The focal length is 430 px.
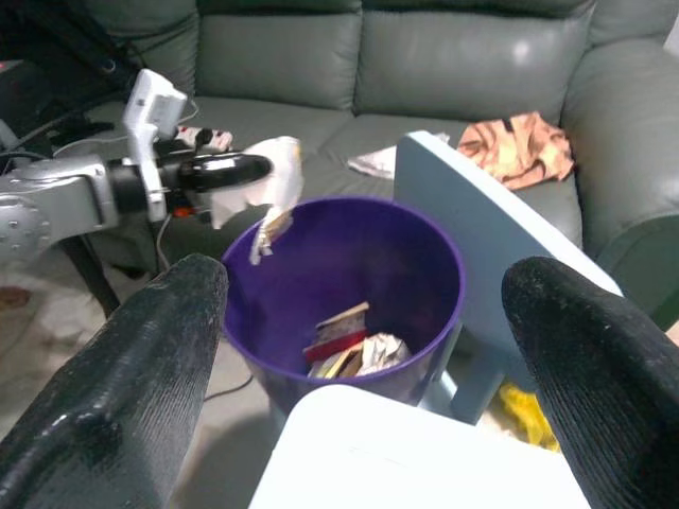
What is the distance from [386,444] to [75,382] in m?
0.175

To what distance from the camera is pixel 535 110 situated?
982mm

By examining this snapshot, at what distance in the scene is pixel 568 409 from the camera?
0.077 m

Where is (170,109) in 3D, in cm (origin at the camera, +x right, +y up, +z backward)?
(-13.5, 11.2, -34.4)

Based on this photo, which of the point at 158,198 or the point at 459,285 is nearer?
the point at 158,198

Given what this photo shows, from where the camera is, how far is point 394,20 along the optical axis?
40.98 inches

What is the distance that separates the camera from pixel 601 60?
92.6 cm

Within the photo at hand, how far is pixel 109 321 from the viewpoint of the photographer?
0.227ft

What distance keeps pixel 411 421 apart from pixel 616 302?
0.521ft

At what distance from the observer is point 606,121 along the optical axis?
812 millimetres

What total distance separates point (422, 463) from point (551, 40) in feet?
3.411

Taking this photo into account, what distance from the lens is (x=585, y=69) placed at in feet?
3.099

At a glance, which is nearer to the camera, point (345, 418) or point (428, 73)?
point (345, 418)

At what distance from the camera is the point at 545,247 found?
0.419 metres

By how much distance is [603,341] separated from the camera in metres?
0.066

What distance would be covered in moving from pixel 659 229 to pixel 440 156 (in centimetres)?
35.8

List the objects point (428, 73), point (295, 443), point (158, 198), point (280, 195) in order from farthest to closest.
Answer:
point (428, 73)
point (280, 195)
point (158, 198)
point (295, 443)

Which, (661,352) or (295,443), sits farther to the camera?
(295,443)

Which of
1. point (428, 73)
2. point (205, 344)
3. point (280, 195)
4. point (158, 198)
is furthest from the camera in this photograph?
point (428, 73)

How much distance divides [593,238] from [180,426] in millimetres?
752

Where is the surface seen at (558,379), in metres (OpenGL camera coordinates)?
(0.041, -0.025, -0.079)

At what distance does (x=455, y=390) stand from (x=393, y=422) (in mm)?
532

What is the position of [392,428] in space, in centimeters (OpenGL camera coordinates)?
(2.6, -8.8, -20.7)
